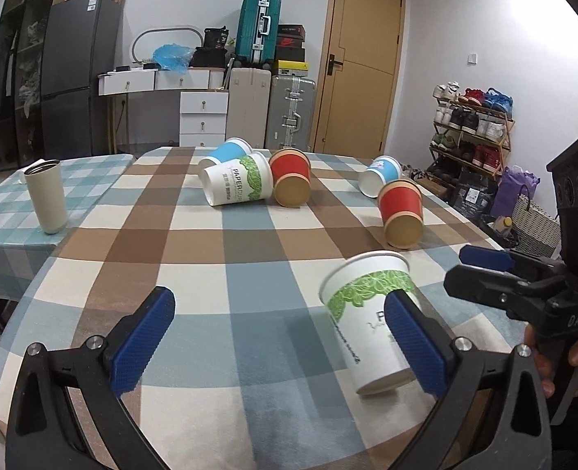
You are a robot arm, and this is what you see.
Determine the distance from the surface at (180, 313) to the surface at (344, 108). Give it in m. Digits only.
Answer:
3.114
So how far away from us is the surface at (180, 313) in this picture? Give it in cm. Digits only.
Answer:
20.5
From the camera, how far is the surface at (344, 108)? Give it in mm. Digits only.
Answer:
2758
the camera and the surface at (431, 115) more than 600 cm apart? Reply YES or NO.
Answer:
NO
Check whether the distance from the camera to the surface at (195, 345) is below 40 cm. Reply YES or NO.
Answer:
YES
